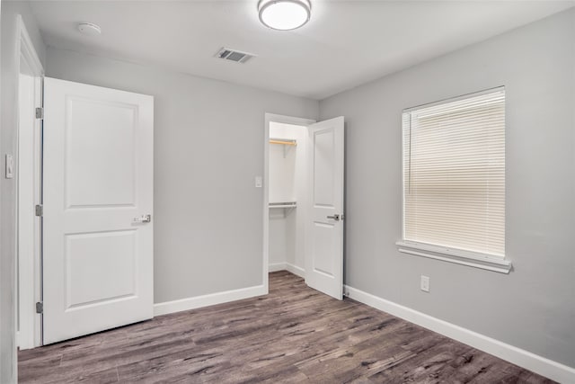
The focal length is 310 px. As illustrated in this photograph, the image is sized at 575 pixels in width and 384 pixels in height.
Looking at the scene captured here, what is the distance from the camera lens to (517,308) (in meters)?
2.28

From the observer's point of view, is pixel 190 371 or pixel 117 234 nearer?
pixel 190 371

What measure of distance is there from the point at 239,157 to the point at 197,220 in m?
0.86

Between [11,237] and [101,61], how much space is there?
6.01 feet

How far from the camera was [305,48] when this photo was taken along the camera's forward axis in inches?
104

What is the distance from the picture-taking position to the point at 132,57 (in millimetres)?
2861

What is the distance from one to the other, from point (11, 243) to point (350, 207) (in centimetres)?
304

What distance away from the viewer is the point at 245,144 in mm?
3646

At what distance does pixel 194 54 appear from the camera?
279 cm

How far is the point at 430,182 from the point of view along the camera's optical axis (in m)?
2.89

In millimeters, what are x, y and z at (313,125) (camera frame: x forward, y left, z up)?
(3996, -329, 855)

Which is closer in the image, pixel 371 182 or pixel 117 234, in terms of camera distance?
pixel 117 234

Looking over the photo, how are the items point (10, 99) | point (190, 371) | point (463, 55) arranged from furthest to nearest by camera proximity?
point (463, 55), point (190, 371), point (10, 99)

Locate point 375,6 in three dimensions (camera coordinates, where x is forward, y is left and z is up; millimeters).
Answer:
(2035, -574, 1212)

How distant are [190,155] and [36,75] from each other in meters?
1.37

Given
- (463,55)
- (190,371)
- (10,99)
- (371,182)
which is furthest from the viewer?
(371,182)

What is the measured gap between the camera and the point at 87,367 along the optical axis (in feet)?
7.23

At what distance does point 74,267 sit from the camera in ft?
8.52

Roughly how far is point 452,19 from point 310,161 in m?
2.23

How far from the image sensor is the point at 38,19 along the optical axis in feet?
7.25

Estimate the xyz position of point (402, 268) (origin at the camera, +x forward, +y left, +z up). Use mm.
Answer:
(3113, -1148, -765)

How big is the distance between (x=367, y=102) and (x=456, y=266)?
6.28 feet
